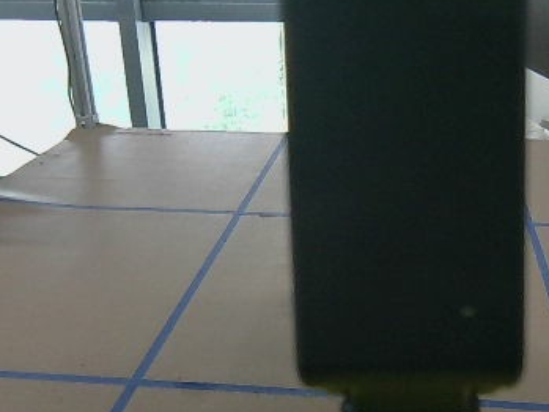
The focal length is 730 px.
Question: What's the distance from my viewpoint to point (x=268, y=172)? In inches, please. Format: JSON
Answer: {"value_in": 46.8}

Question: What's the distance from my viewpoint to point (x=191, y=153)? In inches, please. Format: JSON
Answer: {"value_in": 51.1}

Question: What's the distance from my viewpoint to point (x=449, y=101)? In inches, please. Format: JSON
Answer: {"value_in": 3.6}

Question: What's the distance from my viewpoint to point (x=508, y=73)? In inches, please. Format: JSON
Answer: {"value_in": 3.5}

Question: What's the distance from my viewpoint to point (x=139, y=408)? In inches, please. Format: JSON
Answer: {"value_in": 24.8}

